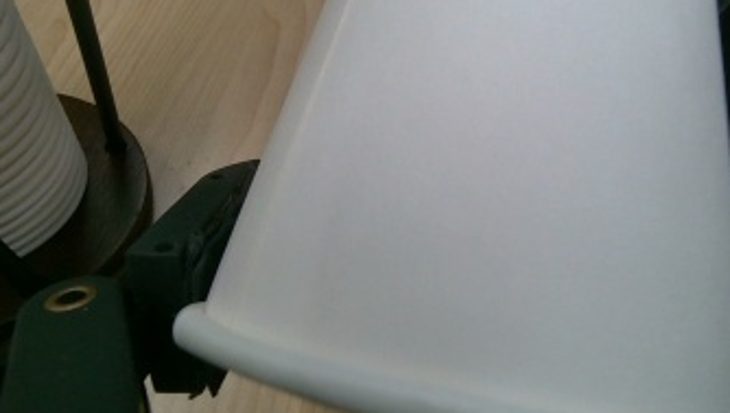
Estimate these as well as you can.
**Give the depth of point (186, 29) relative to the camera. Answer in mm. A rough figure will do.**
268 millimetres

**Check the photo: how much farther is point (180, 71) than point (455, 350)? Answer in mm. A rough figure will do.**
187 millimetres

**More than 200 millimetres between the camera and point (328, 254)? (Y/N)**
N

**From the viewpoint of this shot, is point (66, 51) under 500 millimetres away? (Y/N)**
Y

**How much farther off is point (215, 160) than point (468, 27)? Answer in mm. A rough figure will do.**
151 millimetres

